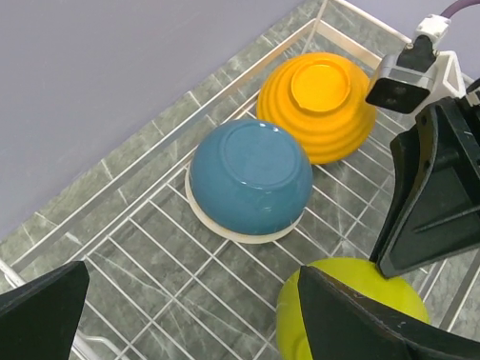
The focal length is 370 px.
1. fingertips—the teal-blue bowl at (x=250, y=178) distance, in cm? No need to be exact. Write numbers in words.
Eighteen centimetres.
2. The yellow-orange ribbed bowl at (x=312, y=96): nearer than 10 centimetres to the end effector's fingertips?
No.
